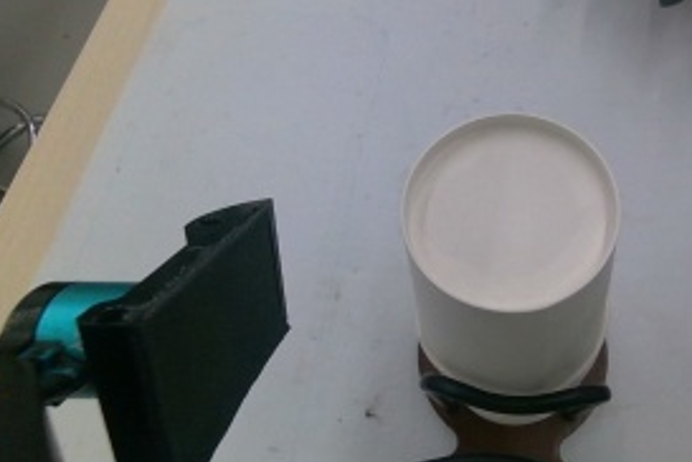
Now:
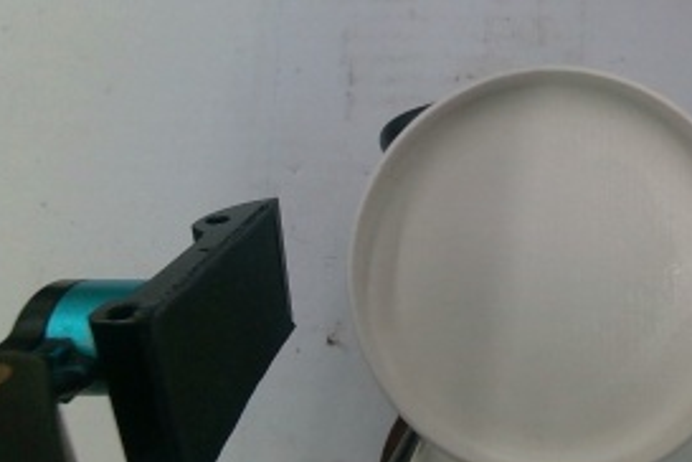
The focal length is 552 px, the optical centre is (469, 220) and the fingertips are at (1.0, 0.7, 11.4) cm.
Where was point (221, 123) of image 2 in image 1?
[304, 233]
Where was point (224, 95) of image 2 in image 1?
[309, 213]
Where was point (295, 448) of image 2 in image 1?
out of view
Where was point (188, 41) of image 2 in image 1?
[289, 175]
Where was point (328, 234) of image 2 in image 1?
[376, 322]
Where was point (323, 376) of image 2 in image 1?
[359, 445]
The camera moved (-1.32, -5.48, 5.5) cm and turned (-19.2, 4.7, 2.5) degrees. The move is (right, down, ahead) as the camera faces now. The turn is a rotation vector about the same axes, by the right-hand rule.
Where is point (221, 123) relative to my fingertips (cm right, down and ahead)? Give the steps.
Same point in image 1: (304, 233)
Lens distortion: small
With the camera's turn undone = (304, 233) rotated by (19.2, -4.7, -2.5) degrees = (240, 49)
Parallax in y = 49 - 123 = -74 px
Pixels from centre = 49 - 220 = -171 px
Depth = (focal length * move down - pixels from centre * move ahead) / parallax = (552 * (-5.48) - (-171) * 5.5) / (-74) = (-3024.96 - (-940.5)) / (-74) = -2084.46 / (-74) = 28.2 cm
Right of the camera = (x - centre x) * depth / focal length = (221 - 469) * 28.2 / 552 = -12.7 cm
Down from the camera = (y - centre y) * depth / focal length = (123 - 220) * 28.2 / 552 = -5.0 cm
Offset = (right, down, depth) - fingertips = (-12.7, -5.0, 28.2) - (1.0, 0.7, 11.4) = (-13.7, -5.7, 16.8) cm
Is that point where the fingertips would close? no
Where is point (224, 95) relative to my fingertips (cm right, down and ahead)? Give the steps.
Same point in image 1: (309, 213)
Lens distortion: small
With the camera's turn undone = (309, 213) rotated by (19.2, -4.7, -2.5) degrees = (242, 26)
Parallax in y = 26 - 95 = -69 px
Pixels from centre = 26 - 220 = -194 px
Depth = (focal length * move down - pixels from centre * move ahead) / parallax = (552 * (-5.48) - (-194) * 5.5) / (-69) = (-3024.96 - (-1067)) / (-69) = -1957.96 / (-69) = 28.4 cm
Right of the camera ≈ -12.7 cm
Down from the camera ≈ -6.5 cm
Offset = (right, down, depth) - fingertips = (-12.7, -6.5, 28.4) - (1.0, 0.7, 11.4) = (-13.7, -7.2, 17.0) cm
Is that point where the fingertips would close? no
